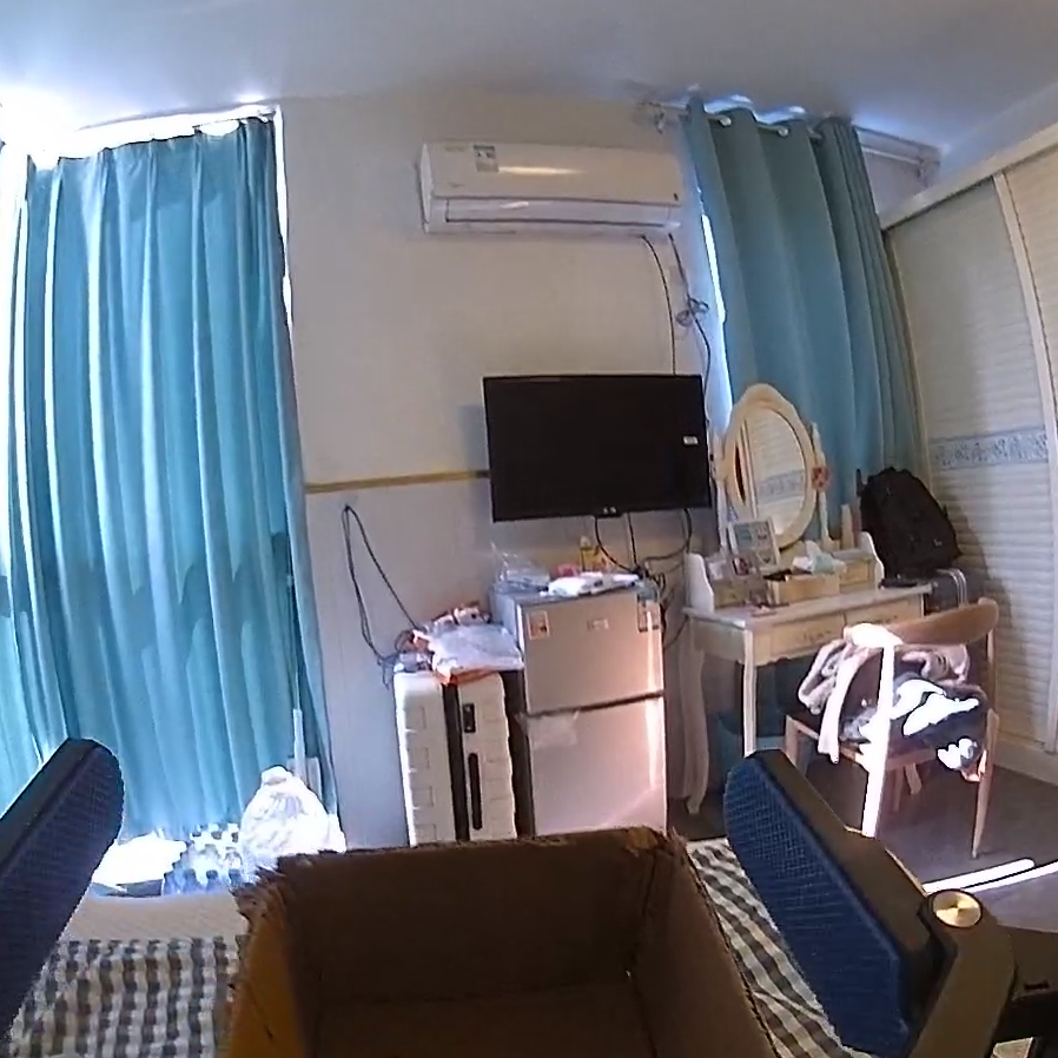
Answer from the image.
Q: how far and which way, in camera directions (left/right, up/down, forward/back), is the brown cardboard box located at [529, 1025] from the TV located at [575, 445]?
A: 0.387 m left, 0.588 m down and 1.795 m back
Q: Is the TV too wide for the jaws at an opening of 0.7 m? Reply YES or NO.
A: NO
